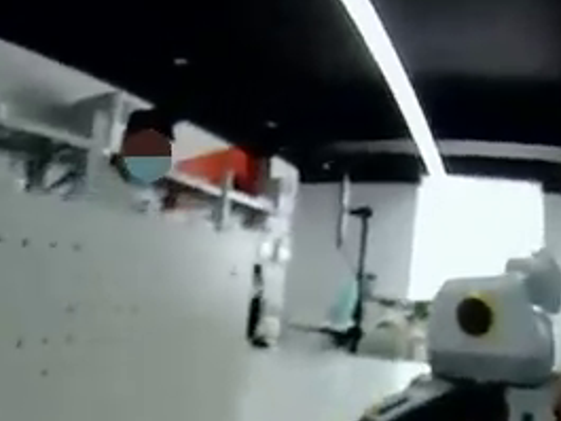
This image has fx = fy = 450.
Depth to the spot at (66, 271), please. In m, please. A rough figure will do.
0.3 metres
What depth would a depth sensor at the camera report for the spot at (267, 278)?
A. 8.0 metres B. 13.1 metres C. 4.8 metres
C
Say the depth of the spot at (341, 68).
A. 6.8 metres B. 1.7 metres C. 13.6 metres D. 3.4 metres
D
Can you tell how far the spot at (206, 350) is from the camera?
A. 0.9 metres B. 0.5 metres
B
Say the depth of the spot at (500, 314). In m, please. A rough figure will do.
0.2 metres
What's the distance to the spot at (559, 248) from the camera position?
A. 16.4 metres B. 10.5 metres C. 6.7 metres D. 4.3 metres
D
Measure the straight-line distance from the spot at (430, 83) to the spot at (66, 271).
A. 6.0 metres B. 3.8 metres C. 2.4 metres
B
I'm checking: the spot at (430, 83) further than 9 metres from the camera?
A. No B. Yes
A
